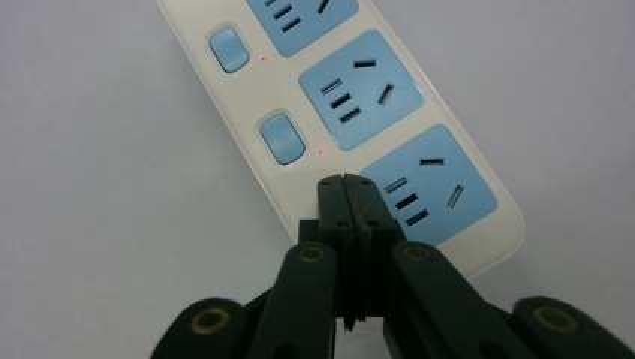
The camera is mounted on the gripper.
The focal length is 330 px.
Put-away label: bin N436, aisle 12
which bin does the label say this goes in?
bin N436
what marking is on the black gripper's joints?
gold-brown rings
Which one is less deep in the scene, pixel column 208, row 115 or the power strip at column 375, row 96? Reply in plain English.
Pixel column 208, row 115 and the power strip at column 375, row 96 differ in depth, and the closer of them is the power strip at column 375, row 96.
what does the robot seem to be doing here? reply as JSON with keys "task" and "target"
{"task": "reaching toward or manipulating the object", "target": "power strip"}
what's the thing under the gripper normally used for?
It supplies mains power to several plugged-in devices from one outlet.
